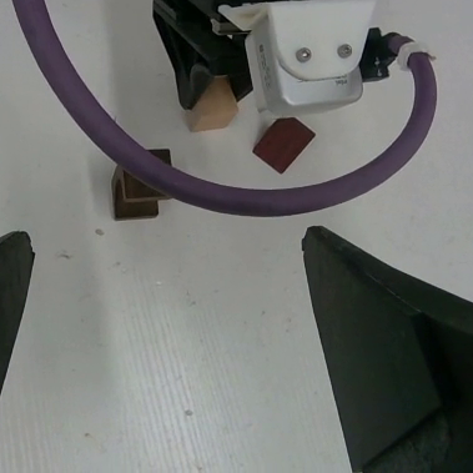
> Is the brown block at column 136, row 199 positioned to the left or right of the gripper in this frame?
Left
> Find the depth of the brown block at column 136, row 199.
28.9 centimeters
